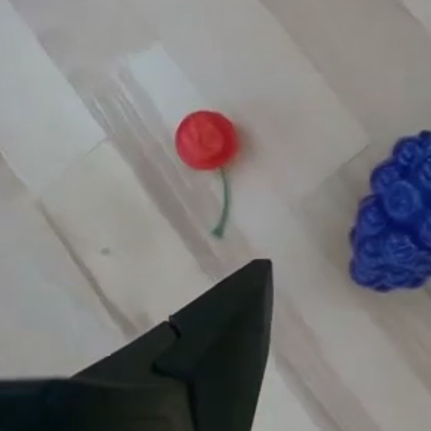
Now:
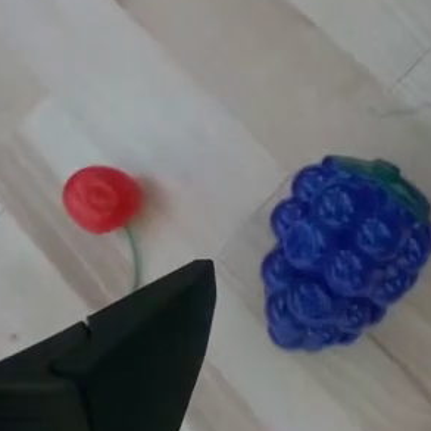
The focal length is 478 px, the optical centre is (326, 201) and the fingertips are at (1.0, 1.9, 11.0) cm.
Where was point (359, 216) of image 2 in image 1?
out of view
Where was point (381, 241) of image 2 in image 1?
out of view
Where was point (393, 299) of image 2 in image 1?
out of view
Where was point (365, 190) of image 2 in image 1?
out of view
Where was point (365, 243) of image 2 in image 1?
out of view
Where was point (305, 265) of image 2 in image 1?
[401, 217]
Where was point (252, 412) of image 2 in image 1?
[314, 337]
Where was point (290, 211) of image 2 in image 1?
[387, 172]
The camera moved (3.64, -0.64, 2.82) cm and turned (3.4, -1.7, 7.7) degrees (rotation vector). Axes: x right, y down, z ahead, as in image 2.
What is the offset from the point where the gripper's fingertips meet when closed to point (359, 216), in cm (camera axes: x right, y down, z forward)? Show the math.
Match in image 1: out of view, so can't triangulate
Depth by eye ≈ 12.8 cm
Right of the camera = (x − centre x) × depth / focal length = (359 − 326) × 12.8 / 478 = 0.9 cm
Down from the camera = (y − centre y) × depth / focal length = (216 − 201) × 12.8 / 478 = 0.4 cm
From the fingertips = (right, down, depth) − fingertips = (0.9, 0.4, 12.8) − (1.0, 1.9, 11.0) = (-0.1, -1.5, 1.8) cm
Would closing now pinch that exact spot? no
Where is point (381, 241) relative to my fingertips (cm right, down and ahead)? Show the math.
Match in image 1: out of view, so can't triangulate
Depth by eye ≈ 12.5 cm
Right of the camera = (x − centre x) × depth / focal length = (381 − 326) × 12.5 / 478 = 1.4 cm
Down from the camera = (y − centre y) × depth / focal length = (241 − 201) × 12.5 / 478 = 1.0 cm
From the fingertips = (right, down, depth) − fingertips = (1.4, 1.0, 12.5) − (1.0, 1.9, 11.0) = (0.4, -0.9, 1.5) cm
Would closing now pinch that exact spot? no
